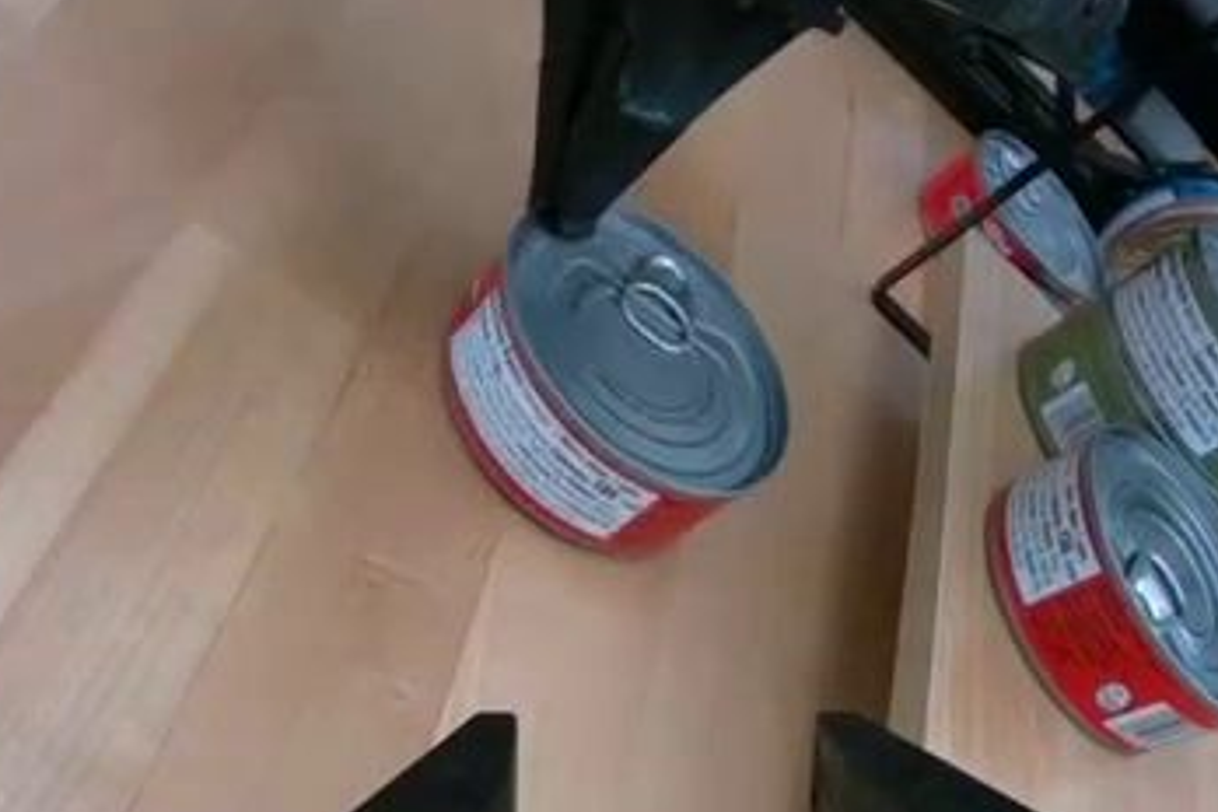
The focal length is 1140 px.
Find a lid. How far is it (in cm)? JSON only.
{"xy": [652, 358], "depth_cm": 27.3}
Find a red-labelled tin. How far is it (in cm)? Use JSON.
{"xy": [1034, 229], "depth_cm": 44.4}
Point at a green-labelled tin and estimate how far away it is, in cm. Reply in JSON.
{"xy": [1198, 358], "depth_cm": 31.7}
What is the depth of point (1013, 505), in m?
0.307
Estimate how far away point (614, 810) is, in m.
0.250
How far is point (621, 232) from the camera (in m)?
0.288
